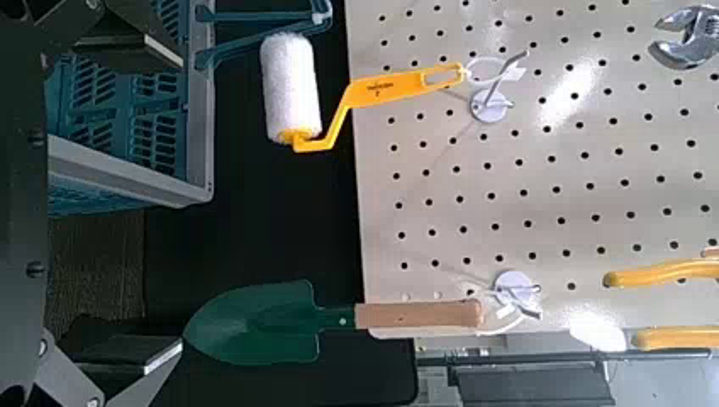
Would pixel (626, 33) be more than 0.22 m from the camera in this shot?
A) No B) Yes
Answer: B) Yes
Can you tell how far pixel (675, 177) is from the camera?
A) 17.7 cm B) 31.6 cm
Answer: B) 31.6 cm
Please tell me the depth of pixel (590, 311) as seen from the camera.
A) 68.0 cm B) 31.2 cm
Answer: B) 31.2 cm
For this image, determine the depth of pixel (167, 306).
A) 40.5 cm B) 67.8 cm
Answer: A) 40.5 cm
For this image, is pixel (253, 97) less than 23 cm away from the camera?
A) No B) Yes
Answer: A) No
